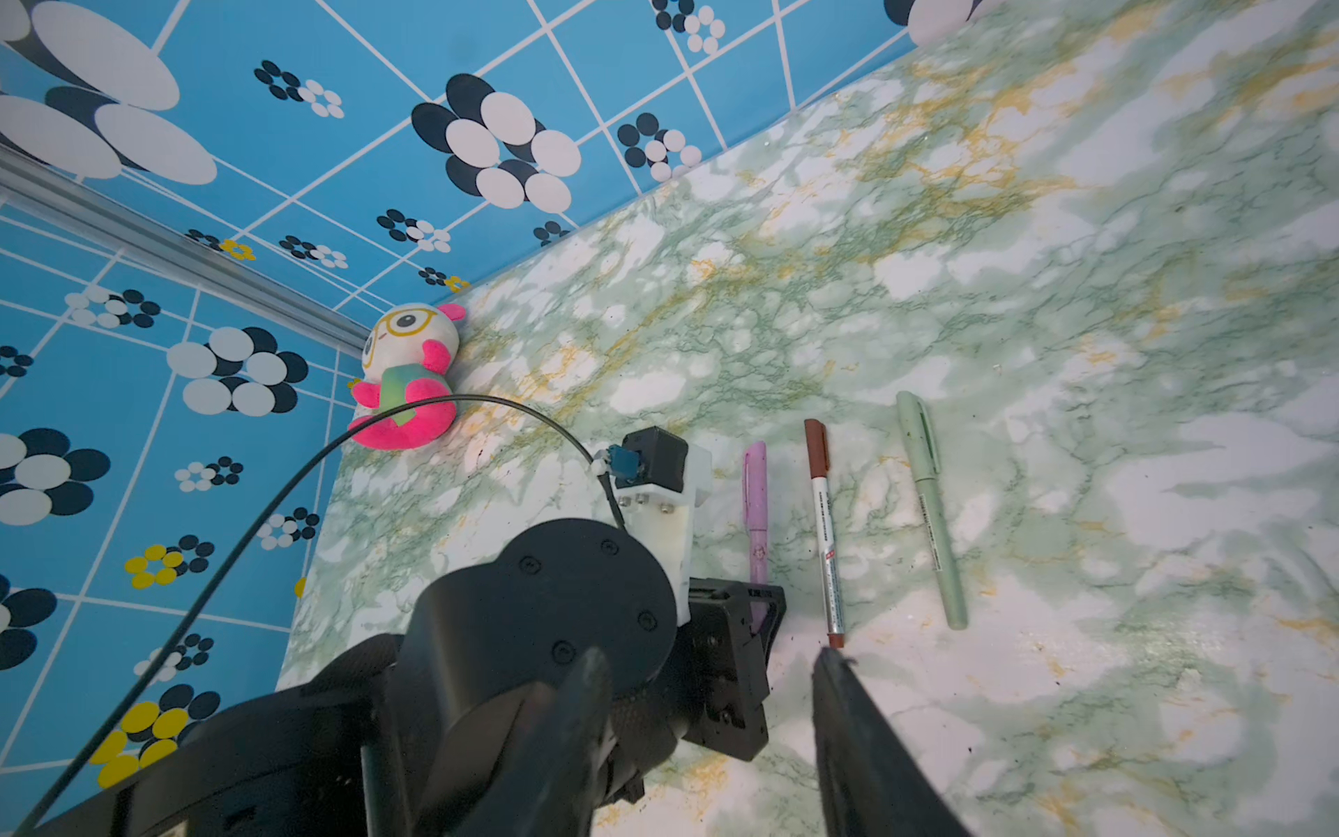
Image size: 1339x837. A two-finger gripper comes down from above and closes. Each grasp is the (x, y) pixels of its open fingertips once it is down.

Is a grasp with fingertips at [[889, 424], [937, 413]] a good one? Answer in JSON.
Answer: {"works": false, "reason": "off_balance"}

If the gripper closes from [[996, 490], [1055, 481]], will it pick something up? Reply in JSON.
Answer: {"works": false, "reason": "misses"}

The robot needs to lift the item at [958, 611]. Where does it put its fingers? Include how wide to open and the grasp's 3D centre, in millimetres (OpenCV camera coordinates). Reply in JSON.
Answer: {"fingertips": [[902, 506], [964, 498]], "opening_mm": 35, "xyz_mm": [138, 55, 288]}

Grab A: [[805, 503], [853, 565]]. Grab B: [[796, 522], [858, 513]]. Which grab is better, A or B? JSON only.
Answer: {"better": "B", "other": "slips"}

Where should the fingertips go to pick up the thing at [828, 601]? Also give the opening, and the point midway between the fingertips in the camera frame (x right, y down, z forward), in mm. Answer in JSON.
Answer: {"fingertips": [[805, 526], [849, 522]], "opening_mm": 30, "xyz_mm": [80, 74, 314]}

